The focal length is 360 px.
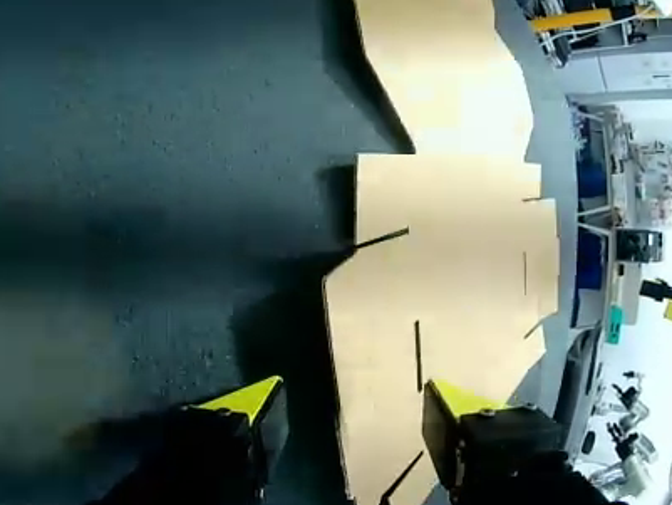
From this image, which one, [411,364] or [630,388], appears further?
[630,388]

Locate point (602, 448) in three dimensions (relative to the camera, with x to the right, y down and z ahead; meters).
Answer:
(3.119, 2.354, 2.820)

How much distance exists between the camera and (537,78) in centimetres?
38.8

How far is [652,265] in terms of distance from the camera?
3.012 meters

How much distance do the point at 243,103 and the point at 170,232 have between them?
0.160 feet

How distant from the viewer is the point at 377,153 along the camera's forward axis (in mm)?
153

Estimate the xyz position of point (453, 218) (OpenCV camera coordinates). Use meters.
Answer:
(0.068, -0.020, 0.196)

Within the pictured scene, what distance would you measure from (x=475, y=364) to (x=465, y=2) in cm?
28.3

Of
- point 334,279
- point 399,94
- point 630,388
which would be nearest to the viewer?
point 334,279

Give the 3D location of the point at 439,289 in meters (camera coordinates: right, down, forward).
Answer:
(0.057, 0.020, 0.190)

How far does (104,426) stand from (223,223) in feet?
0.238

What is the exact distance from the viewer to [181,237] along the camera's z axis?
0.315ft

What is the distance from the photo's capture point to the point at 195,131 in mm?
97

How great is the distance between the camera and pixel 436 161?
0.182 metres

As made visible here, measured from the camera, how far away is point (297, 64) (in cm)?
12.1

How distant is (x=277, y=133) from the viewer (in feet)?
0.385

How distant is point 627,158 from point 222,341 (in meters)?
5.041

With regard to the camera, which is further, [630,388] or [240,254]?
[630,388]

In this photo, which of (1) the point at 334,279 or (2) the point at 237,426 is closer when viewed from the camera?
(2) the point at 237,426

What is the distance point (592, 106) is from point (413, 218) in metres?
4.808

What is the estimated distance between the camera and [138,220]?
0.087 m

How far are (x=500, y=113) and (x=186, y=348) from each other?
27.9 cm

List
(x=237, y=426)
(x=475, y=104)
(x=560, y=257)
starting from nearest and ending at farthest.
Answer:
(x=237, y=426)
(x=475, y=104)
(x=560, y=257)
